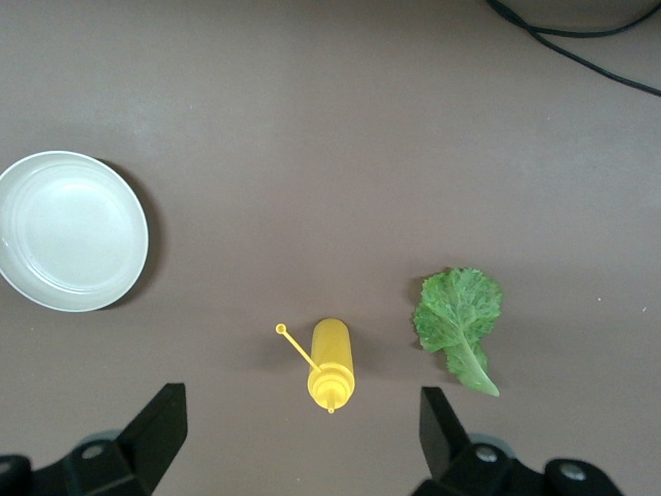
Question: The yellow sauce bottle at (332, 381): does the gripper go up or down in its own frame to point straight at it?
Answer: Down

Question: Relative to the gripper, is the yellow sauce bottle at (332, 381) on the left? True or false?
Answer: False

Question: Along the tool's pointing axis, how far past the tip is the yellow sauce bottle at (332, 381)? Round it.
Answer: 21 cm

